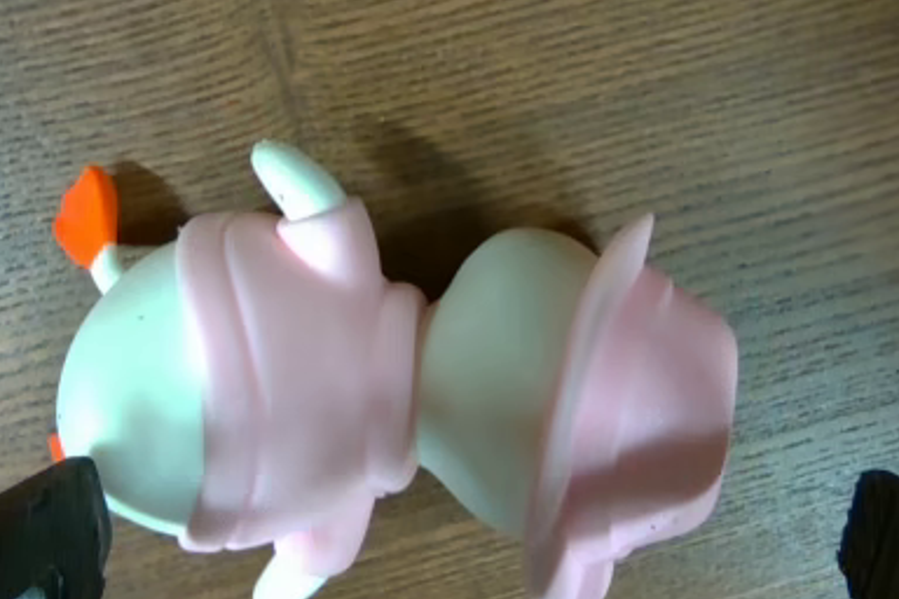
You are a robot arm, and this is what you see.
claw tip to the pink-and-white toy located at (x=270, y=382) distance: 3.6 cm
